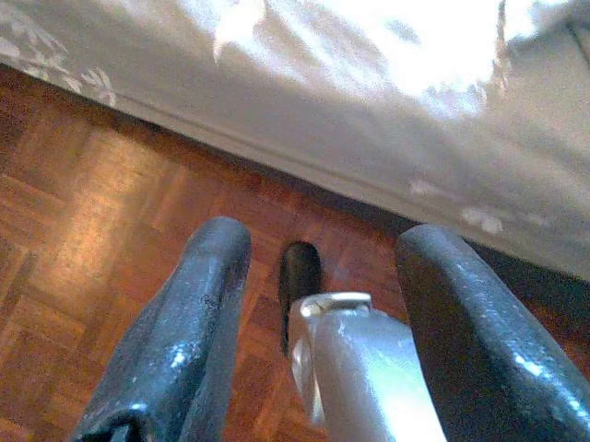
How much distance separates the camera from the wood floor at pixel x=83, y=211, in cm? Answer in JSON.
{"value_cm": 66.4}
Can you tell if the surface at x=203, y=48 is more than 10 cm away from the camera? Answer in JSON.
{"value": true}
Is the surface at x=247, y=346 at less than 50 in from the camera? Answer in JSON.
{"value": true}
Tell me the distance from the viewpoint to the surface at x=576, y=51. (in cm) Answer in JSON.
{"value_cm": 22.0}
